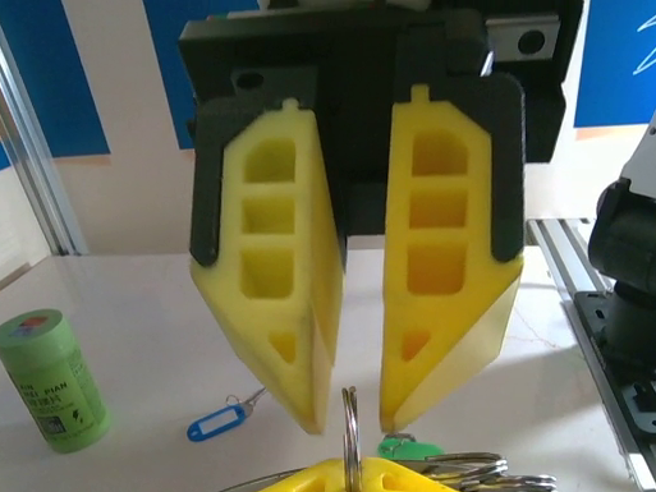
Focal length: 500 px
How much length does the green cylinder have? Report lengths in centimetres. 11.4
